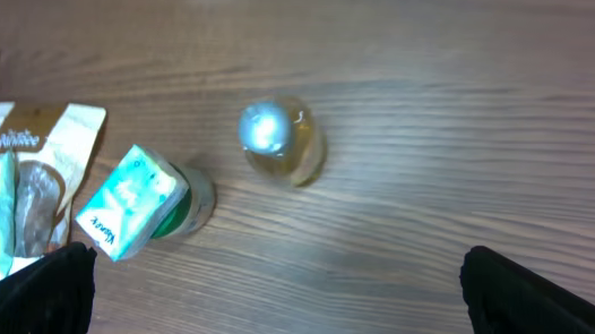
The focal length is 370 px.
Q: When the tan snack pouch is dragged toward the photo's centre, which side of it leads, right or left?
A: right
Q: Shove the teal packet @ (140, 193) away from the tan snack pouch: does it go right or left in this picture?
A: right
